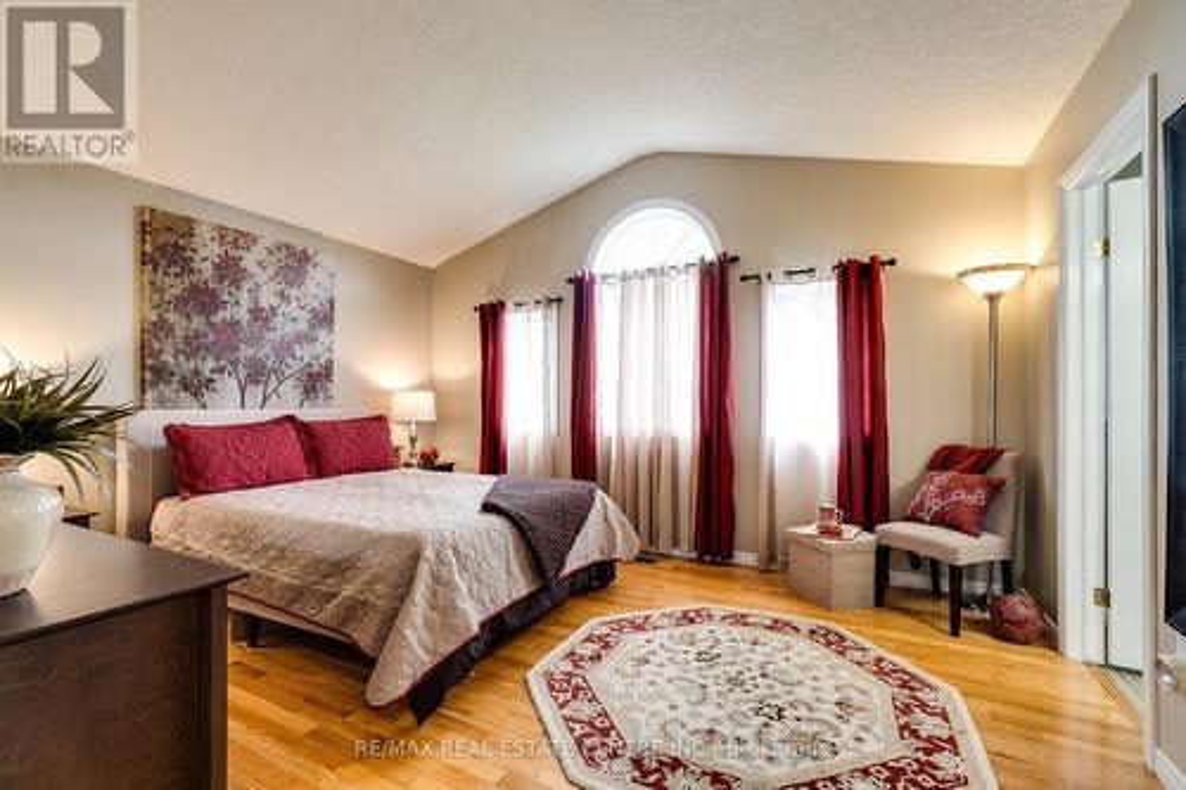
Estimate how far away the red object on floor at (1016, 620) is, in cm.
263.1
